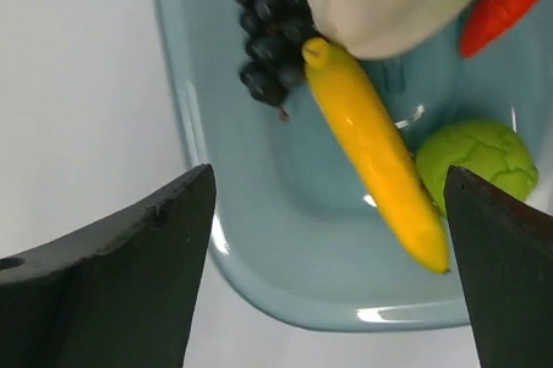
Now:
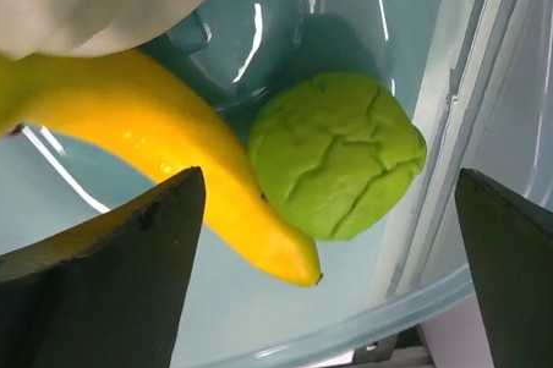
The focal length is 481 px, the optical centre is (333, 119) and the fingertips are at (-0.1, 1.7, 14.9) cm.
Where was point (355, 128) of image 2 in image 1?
[491, 138]
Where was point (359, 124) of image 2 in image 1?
[494, 136]
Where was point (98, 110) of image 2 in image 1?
[349, 93]
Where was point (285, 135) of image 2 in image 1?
[444, 138]
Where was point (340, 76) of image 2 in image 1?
[483, 121]
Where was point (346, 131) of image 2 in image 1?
[485, 139]
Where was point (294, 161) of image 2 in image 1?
[448, 153]
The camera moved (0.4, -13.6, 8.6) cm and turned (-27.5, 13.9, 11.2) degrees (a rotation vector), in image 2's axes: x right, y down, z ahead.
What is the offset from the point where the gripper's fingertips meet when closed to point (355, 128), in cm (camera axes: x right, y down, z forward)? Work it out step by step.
In image 1: (491, 138)
Lens distortion: small
With the camera's turn undone = (491, 138) rotated by (27.5, -13.9, -11.2) degrees = (355, -125)
Parallax in y = -125 - 128 = -253 px
Pixels from centre = -125 - 119 = -244 px
Depth = (focal length * move down - pixels from centre * move ahead) / parallax = (481 * (-13.6) - (-244) * 8.6) / (-253) = (-6541.6 - (-2098.4)) / (-253) = -4443.2 / (-253) = 17.6 cm
Right of the camera = (x - centre x) * depth / focal length = (355 - 333) * 17.6 / 481 = 0.8 cm
Down from the camera = (y - centre y) * depth / focal length = (128 - 119) * 17.6 / 481 = 0.3 cm
Offset = (right, down, depth) - fingertips = (0.8, 0.3, 17.6) - (-0.1, 1.7, 14.9) = (0.9, -1.4, 2.7) cm
Would the fingertips close on that exact spot? no
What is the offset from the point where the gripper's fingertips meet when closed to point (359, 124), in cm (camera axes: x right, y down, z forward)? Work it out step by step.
In image 1: (494, 136)
Lens distortion: small
With the camera's turn undone = (494, 136) rotated by (27.5, -13.9, -11.2) degrees = (358, -128)
Parallax in y = -128 - 124 = -252 px
Pixels from centre = -128 - 119 = -247 px
Depth = (focal length * move down - pixels from centre * move ahead) / parallax = (481 * (-13.6) - (-247) * 8.6) / (-252) = (-6541.6 - (-2124.2)) / (-252) = -4417.4 / (-252) = 17.5 cm
Right of the camera = (x - centre x) * depth / focal length = (359 - 333) * 17.5 / 481 = 0.9 cm
Down from the camera = (y - centre y) * depth / focal length = (124 - 119) * 17.5 / 481 = 0.2 cm
Offset = (right, down, depth) - fingertips = (0.9, 0.2, 17.5) - (-0.1, 1.7, 14.9) = (1.0, -1.5, 2.6) cm
Would the fingertips close on that exact spot? no
